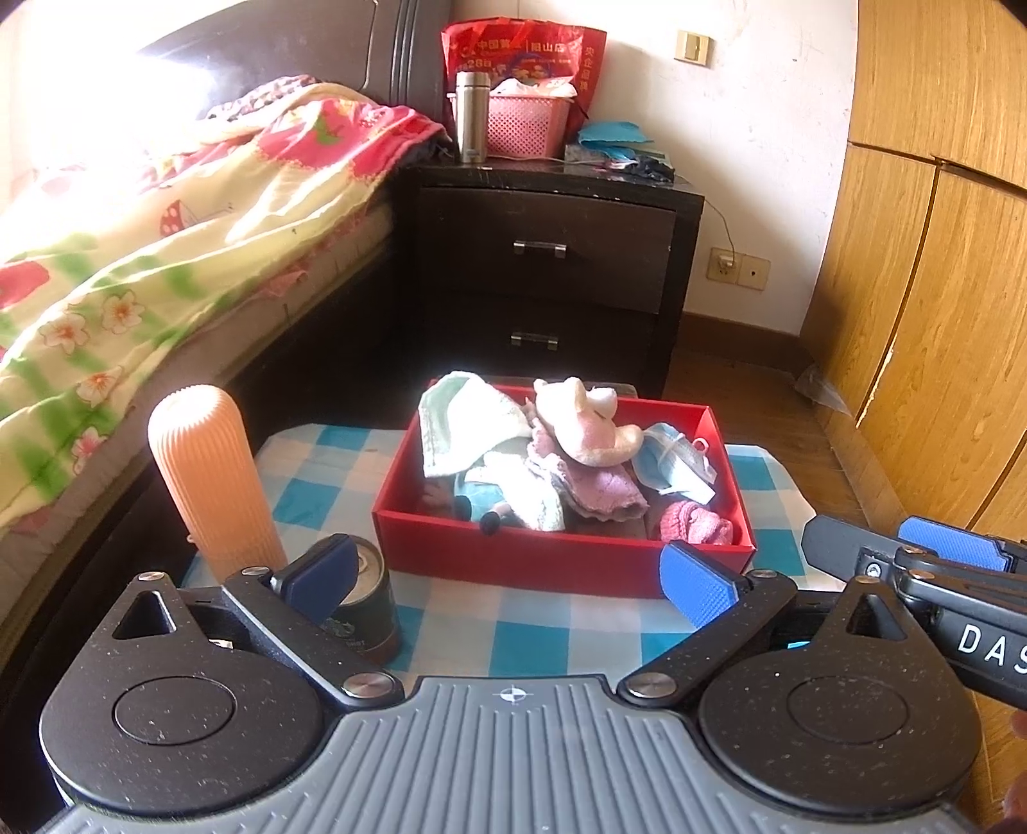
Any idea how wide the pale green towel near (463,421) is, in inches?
approximately 3 in
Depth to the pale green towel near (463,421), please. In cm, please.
approximately 39 cm
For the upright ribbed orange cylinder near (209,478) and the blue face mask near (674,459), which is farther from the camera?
the blue face mask
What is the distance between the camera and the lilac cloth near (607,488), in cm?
approximately 36 cm
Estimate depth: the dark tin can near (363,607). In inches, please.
approximately 10 in
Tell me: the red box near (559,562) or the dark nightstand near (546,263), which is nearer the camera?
the red box
